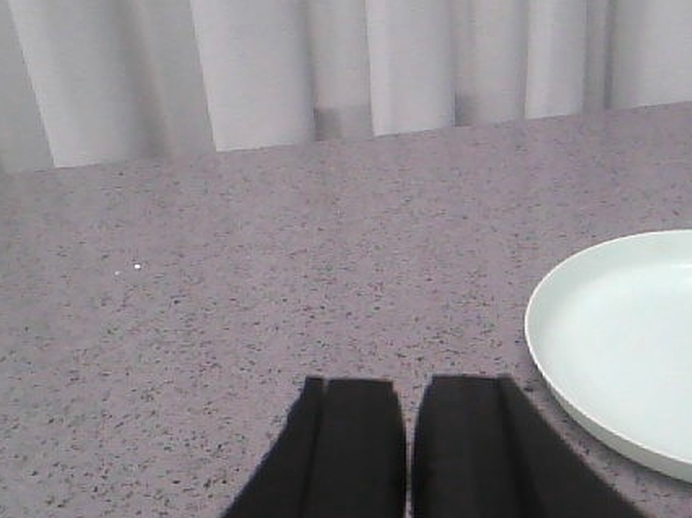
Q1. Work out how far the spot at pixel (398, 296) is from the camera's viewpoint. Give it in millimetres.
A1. About 448 mm.

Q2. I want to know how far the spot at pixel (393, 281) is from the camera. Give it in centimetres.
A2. About 46.2 cm.

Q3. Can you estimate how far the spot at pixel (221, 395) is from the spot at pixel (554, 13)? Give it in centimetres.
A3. About 41.4 cm.

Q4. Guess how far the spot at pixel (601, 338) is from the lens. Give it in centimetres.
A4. About 38.8 cm.

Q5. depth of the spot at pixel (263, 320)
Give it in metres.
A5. About 0.444 m.

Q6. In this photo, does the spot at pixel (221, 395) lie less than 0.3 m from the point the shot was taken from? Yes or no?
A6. No.

